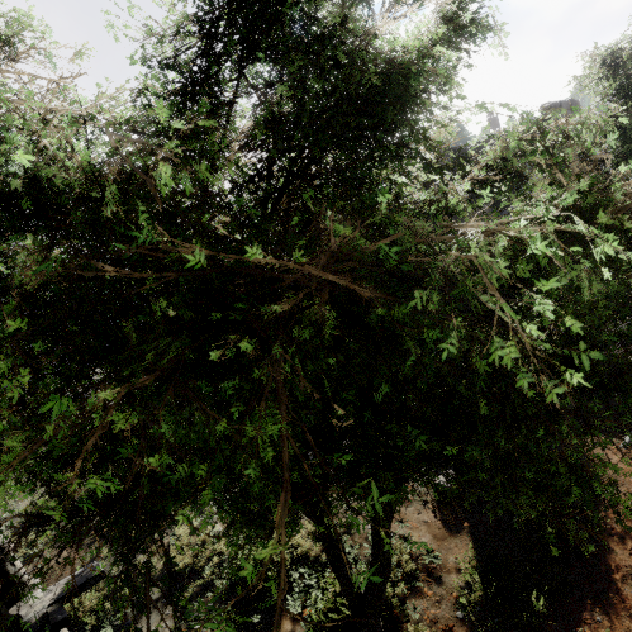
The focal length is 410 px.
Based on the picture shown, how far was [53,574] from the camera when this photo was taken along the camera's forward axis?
9747 millimetres

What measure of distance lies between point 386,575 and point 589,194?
5.35 meters

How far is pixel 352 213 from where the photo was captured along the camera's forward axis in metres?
2.12

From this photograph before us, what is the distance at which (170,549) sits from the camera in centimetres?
919

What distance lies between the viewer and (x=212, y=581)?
26.3ft

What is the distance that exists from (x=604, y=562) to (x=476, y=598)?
7.87 ft

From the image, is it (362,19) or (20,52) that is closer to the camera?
(362,19)

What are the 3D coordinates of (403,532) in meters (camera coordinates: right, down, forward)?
(1.82, 4.46, 8.01)

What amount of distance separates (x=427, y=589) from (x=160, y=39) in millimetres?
8353

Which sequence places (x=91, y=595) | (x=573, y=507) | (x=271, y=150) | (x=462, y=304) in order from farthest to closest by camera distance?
(x=91, y=595) > (x=573, y=507) > (x=271, y=150) > (x=462, y=304)

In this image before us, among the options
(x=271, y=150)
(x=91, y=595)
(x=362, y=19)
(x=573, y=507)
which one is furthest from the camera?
(x=91, y=595)

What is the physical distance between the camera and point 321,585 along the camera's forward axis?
722 cm

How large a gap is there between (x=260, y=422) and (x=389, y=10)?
9.60 ft

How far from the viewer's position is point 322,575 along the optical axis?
7365 millimetres

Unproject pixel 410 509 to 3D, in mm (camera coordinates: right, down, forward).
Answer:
(2106, 4255, 8550)

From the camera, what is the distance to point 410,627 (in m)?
6.22

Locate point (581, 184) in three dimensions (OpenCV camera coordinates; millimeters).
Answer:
(1148, -562, 1695)

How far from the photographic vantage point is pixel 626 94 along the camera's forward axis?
745cm

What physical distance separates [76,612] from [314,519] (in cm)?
596

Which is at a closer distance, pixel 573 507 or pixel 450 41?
pixel 450 41

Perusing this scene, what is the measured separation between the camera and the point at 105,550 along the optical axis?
9730mm

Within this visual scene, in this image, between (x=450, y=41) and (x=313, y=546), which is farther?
(x=313, y=546)

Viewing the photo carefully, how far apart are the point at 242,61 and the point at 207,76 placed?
378 mm
